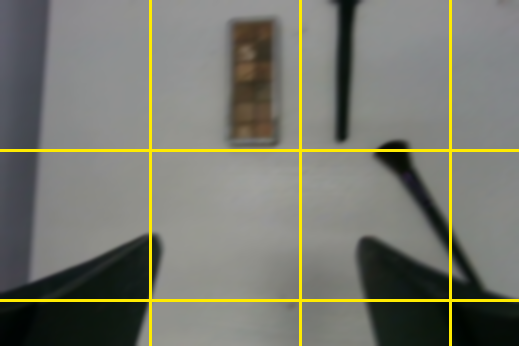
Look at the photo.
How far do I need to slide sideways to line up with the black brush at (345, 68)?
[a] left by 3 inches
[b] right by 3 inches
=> [b] right by 3 inches
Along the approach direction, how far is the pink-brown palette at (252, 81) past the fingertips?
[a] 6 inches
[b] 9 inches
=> [b] 9 inches
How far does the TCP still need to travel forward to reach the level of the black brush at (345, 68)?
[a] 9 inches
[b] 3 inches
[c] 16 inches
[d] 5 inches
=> [a] 9 inches
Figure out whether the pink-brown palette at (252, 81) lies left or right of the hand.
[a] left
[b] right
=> [a] left
